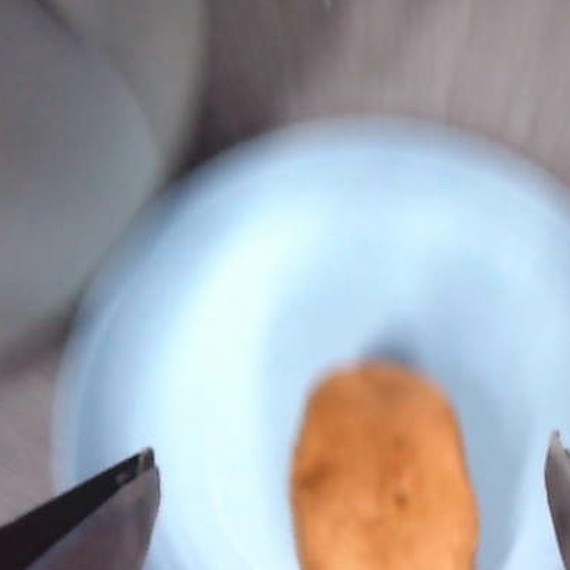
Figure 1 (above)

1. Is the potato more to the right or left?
right
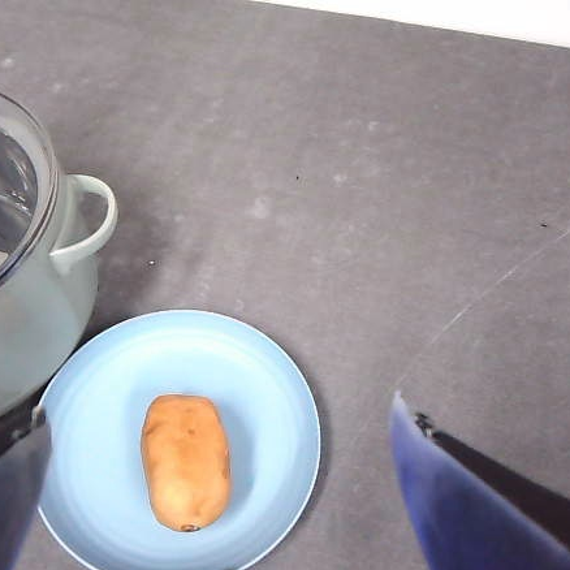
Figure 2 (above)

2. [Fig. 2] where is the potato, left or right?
left
